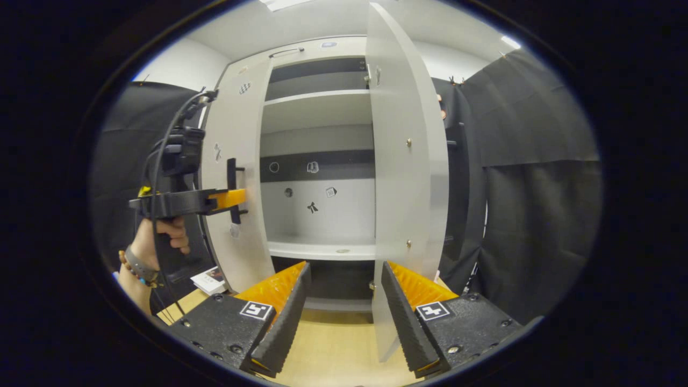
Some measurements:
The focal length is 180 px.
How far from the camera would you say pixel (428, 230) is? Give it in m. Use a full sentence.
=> Pixel (428, 230) lies at roughly 0.10 meters from the camera.
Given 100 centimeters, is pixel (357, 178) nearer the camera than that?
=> Yes
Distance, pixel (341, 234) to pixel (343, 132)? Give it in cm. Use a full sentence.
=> The distance from pixel (341, 234) to pixel (343, 132) is 41 centimeters.
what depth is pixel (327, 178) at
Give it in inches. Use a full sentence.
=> Pixel (327, 178) lies at roughly 24 inches from the camera.
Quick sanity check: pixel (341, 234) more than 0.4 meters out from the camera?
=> Yes
